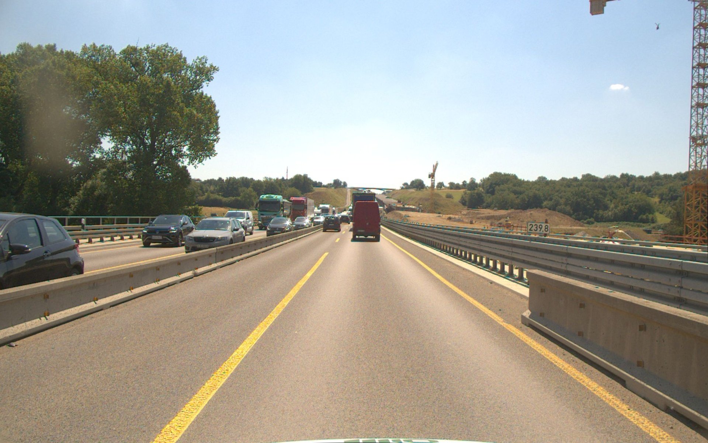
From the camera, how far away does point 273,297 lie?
1149 cm

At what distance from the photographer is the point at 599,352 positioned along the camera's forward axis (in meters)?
6.49

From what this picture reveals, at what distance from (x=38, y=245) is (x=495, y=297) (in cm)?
828

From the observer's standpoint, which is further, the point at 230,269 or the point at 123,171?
the point at 123,171

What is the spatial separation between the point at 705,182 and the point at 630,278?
80.5 meters

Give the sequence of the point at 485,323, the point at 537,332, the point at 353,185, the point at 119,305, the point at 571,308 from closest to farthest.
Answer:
the point at 571,308
the point at 537,332
the point at 485,323
the point at 119,305
the point at 353,185

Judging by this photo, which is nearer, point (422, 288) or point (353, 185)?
point (422, 288)

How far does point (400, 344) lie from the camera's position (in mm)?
7404

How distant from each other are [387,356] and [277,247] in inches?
903

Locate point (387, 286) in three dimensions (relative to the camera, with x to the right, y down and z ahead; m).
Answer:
(0.63, 1.51, 13.81)

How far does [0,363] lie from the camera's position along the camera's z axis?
6.18 meters

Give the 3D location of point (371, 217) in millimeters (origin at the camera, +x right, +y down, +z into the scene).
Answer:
(768, 15, 40558)

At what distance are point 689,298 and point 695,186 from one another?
80664 millimetres

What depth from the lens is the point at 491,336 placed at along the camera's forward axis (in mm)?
8062

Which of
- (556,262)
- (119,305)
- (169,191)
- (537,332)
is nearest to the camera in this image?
(537,332)

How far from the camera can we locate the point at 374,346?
7.36 metres

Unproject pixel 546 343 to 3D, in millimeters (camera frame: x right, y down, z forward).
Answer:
(2395, 1530, 7633)

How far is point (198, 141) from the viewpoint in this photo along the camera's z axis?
74.7 metres

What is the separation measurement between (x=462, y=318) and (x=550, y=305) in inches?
65.4

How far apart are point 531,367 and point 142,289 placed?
7.90 m

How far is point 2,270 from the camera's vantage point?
27.2 feet

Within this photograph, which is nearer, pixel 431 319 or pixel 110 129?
pixel 431 319

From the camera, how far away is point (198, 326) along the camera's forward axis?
8.43 m
